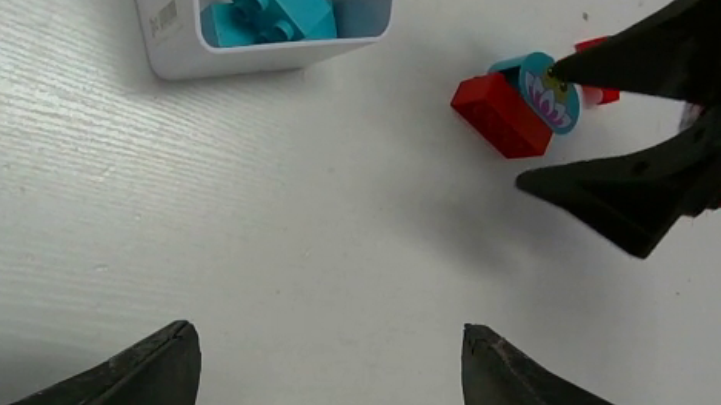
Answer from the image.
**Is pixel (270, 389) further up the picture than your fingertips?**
no

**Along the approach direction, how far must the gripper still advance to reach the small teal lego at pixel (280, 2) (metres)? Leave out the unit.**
0.163

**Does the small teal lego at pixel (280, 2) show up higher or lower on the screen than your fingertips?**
higher

